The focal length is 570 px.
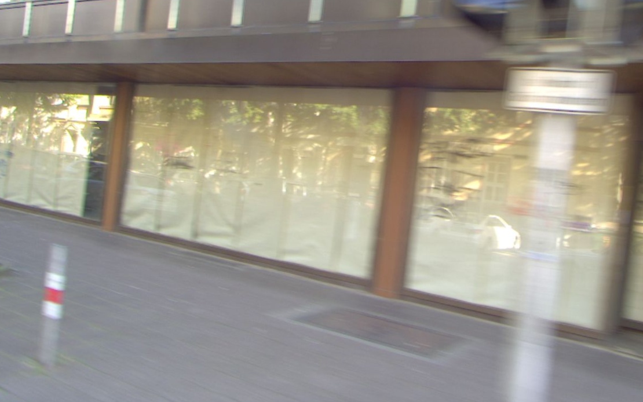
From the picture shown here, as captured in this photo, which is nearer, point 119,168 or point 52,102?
point 119,168

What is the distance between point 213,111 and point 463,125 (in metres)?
4.50

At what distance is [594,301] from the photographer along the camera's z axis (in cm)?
618

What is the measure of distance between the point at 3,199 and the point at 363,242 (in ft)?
30.8

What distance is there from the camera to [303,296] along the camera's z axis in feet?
23.5

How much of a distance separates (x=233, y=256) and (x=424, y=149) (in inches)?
144

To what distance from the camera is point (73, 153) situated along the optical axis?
1198 cm

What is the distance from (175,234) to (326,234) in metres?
3.16

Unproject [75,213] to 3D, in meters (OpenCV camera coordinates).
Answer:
(-4.86, 0.24, 11.87)

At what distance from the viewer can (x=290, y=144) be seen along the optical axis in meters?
8.83

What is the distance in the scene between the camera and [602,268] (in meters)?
6.16

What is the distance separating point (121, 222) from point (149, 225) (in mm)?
769

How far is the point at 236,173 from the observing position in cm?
944

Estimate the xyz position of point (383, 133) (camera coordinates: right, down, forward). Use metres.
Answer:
(0.87, -0.90, 7.88)

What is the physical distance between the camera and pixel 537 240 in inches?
259

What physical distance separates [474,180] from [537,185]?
0.79 meters

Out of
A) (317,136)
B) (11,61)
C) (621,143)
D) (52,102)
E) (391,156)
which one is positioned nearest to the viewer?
(621,143)

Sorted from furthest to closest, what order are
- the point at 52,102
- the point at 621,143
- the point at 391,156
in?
the point at 52,102, the point at 391,156, the point at 621,143

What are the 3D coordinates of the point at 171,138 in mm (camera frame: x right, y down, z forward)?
(-2626, -1052, 10403)

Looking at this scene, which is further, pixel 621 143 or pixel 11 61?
pixel 11 61

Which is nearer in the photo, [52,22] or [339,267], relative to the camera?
[339,267]

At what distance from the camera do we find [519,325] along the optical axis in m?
6.59

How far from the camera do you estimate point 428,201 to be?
7.43m
